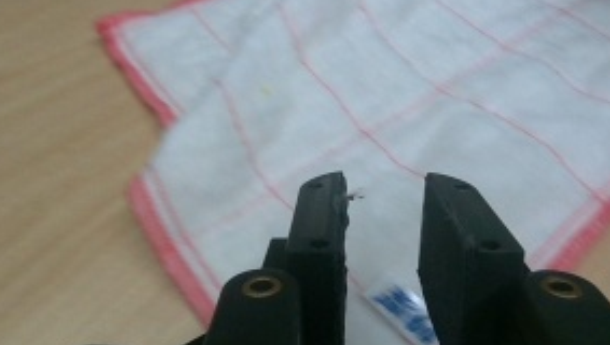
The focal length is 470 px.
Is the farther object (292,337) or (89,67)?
(89,67)

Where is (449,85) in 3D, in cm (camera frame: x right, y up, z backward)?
(6.6, 4.0, -21.2)

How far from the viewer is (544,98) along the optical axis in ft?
0.667

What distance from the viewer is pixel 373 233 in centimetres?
16.8

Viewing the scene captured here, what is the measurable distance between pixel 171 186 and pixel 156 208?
0.011 m

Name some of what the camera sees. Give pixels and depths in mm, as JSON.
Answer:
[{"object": "small blue label", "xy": [401, 311], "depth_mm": 149}]

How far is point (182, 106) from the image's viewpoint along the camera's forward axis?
8.51 inches

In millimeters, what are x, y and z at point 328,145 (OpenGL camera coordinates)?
(10, 11, -196)

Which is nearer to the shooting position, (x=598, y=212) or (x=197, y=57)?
(x=598, y=212)

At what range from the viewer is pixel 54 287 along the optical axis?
165mm

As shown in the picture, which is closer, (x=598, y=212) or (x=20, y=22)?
(x=598, y=212)

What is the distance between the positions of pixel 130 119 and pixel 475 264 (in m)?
0.182

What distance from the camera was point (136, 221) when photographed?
0.180 m

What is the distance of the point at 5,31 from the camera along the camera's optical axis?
0.259 m

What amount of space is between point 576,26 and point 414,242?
0.512 feet

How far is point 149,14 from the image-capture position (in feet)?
0.856

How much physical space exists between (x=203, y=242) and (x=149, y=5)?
157mm

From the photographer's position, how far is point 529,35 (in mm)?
230
